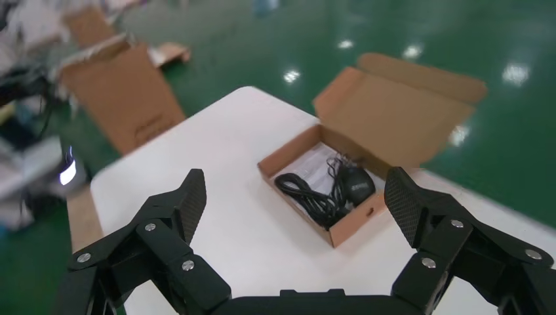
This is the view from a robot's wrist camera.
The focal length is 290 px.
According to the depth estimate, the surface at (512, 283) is 8.5 cm from the camera.
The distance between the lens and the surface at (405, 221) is 12.6 cm.
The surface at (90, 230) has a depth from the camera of 157.4 cm.
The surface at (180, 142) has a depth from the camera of 85.2 cm.
